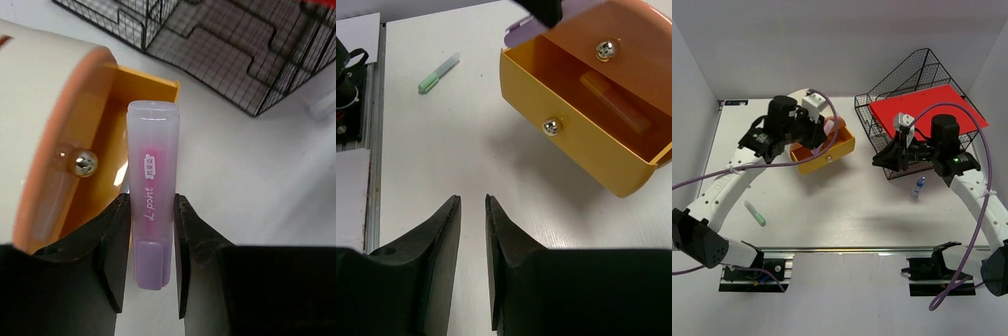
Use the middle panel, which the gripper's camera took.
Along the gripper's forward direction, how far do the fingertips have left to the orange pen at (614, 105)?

21.6 cm or so.

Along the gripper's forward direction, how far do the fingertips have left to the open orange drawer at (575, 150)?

14.5 cm or so.

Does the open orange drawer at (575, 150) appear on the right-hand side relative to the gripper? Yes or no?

yes

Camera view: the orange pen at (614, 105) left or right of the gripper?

Confirmed: right.

